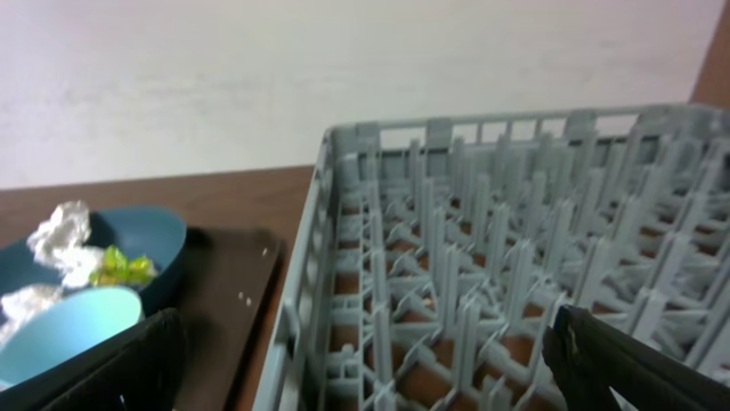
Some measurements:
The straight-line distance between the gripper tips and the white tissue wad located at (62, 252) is 426 mm.
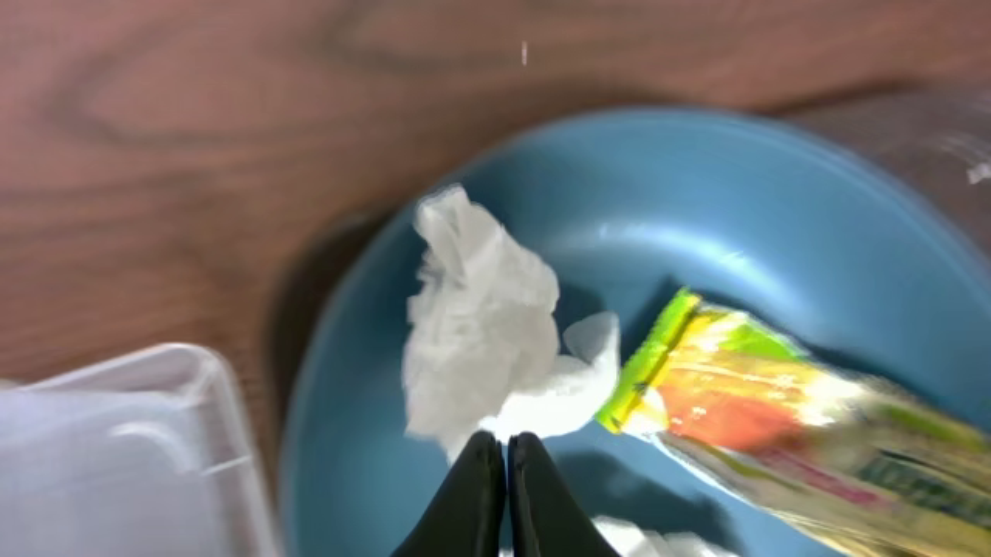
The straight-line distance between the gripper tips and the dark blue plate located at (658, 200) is 111 mm.
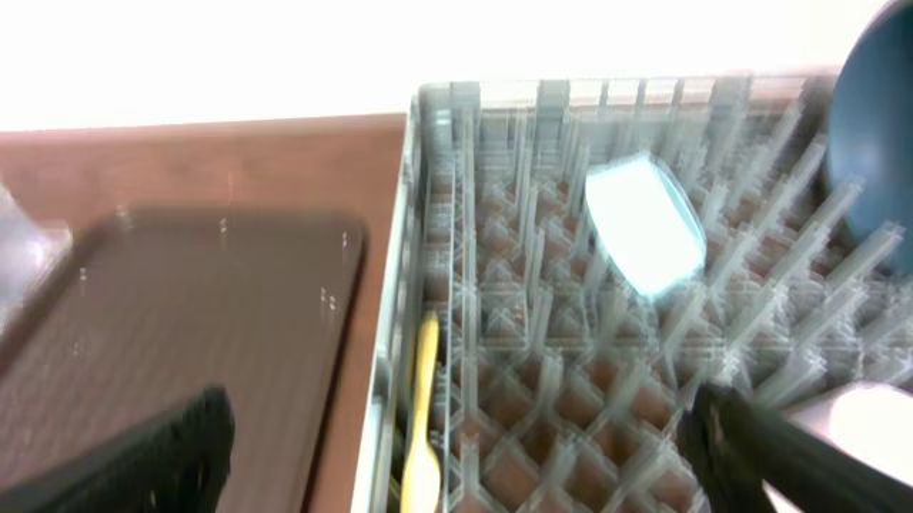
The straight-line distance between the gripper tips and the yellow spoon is 230 mm.
